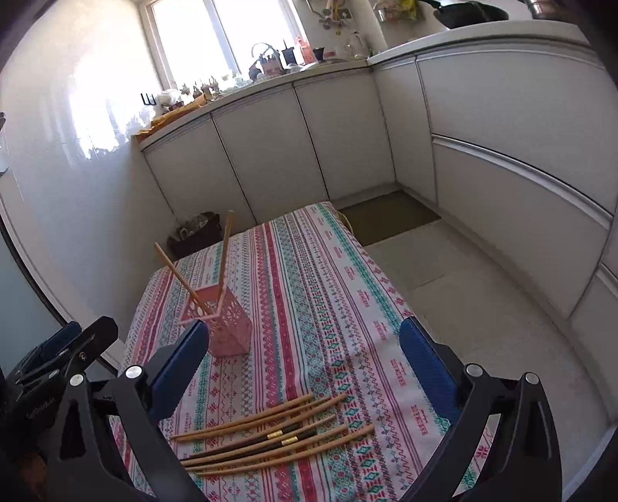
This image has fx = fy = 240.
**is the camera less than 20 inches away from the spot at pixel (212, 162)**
nope

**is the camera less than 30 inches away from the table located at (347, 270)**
yep

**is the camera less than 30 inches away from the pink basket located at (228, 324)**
yep

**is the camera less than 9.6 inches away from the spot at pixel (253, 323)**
nope

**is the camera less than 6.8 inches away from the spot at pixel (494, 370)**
nope

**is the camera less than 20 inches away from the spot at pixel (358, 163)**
nope

